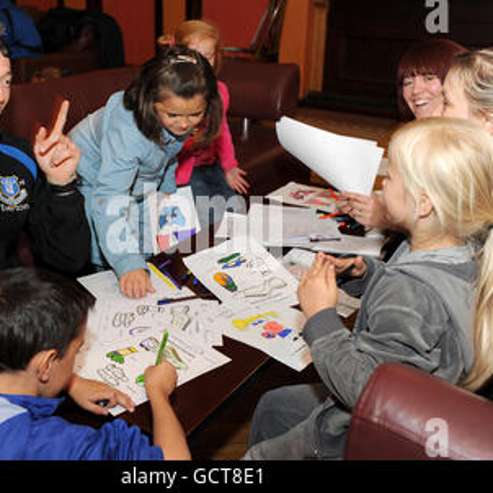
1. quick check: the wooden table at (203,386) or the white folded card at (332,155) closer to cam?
the wooden table
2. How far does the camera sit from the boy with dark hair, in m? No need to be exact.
1.5m
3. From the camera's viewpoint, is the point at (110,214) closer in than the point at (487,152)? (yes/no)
no
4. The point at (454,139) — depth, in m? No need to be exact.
1.6m
